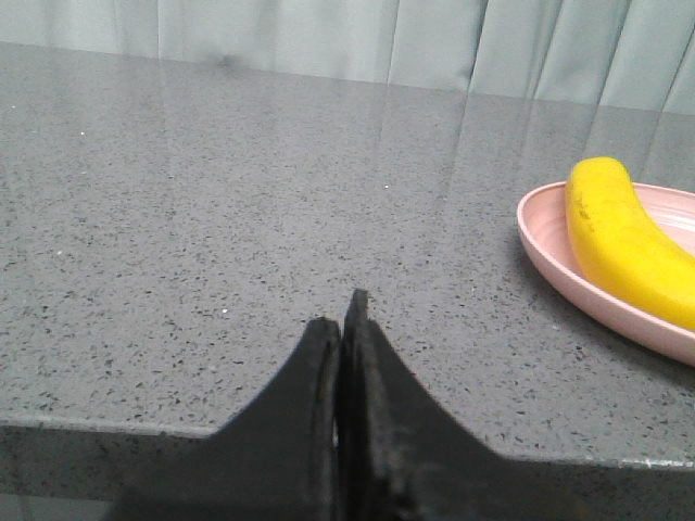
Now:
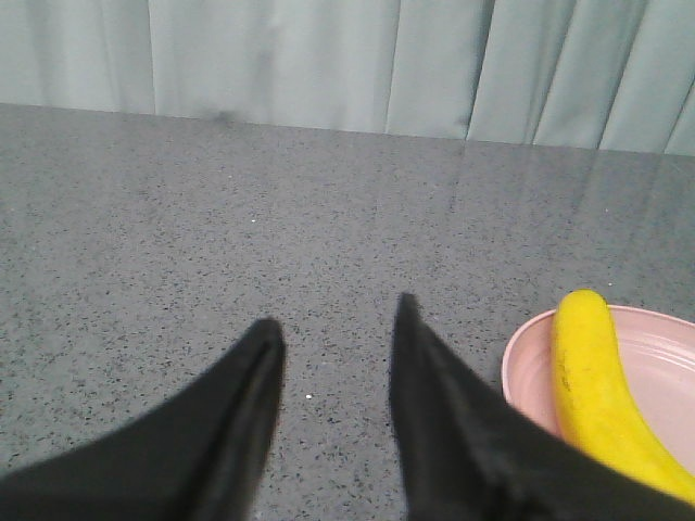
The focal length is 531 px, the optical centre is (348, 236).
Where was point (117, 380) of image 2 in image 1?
[118, 219]
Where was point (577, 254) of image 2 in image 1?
hidden
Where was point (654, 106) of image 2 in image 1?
[653, 62]
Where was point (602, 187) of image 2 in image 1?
[604, 128]
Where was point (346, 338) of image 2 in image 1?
[354, 206]
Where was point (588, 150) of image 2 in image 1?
[588, 105]
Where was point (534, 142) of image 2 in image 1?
[536, 97]
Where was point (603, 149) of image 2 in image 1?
[603, 105]
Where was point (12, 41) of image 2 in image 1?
out of view
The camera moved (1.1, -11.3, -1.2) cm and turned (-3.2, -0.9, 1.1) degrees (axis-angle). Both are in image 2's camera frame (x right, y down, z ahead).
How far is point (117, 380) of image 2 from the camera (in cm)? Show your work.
Same point in image 1: (118, 219)
Lens distortion: small
With the camera's turn undone = (118, 219) rotated by (3.2, 0.9, -1.1) degrees = (127, 194)
Parallax in y = 194 − 380 = -186 px
Pixels from centre = 194 − 236 = -42 px
Depth = (focal length × move down − pixels from centre × move ahead) ÷ parallax = (531 × (-11.3) − (-42) × (-1.2)) ÷ (-186) = (-6000.3 − 50.4) ÷ (-186) = -6050.7 ÷ (-186) = 32.5 cm
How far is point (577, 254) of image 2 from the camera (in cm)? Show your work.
Same point in image 1: hidden, so can't triangulate
Estimated depth ≈ 49.9 cm
